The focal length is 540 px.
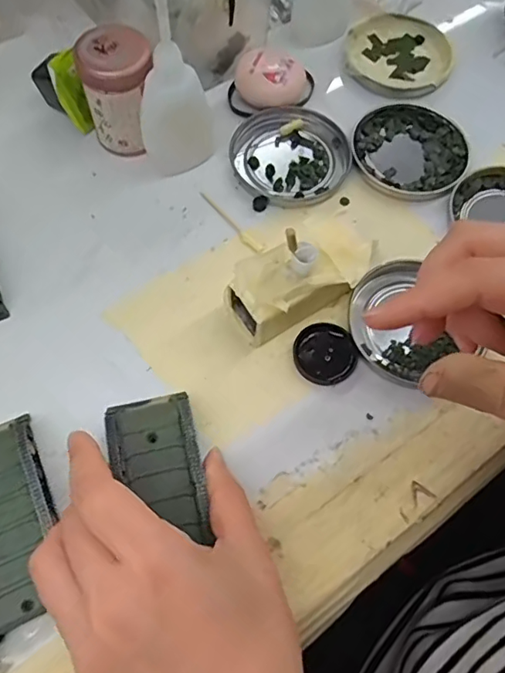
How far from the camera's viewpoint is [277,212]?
34.8 cm

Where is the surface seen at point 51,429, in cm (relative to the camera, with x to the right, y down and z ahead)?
(-10.7, 4.9, 28.5)

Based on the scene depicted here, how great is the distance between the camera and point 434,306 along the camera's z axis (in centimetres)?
20.0

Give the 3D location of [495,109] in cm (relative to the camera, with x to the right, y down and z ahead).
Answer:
(18.8, -17.6, 41.7)

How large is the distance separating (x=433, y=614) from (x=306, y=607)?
6.00 inches

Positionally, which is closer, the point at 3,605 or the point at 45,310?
the point at 3,605

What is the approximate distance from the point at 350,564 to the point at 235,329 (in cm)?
13.9

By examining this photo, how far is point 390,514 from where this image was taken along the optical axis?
275 millimetres

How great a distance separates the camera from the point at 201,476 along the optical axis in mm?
259

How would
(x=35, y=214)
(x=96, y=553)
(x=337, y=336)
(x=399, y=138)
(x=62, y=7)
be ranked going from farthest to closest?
(x=62, y=7), (x=399, y=138), (x=35, y=214), (x=337, y=336), (x=96, y=553)

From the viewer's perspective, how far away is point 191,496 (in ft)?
0.855

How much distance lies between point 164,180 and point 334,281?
14.1cm

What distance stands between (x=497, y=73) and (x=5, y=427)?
430 millimetres

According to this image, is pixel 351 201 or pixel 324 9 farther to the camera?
pixel 324 9

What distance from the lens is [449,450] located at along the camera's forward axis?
0.285 meters

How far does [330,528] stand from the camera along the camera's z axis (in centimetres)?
27.1

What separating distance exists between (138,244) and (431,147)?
0.212 m

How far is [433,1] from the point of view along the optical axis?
446 mm

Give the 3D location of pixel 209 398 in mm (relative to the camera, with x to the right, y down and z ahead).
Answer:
(-24, 34, 297)

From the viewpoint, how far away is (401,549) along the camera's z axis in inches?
10.70

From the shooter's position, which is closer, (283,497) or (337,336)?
(283,497)

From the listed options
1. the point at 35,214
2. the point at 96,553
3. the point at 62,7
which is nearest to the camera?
the point at 96,553

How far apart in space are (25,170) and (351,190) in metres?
0.217
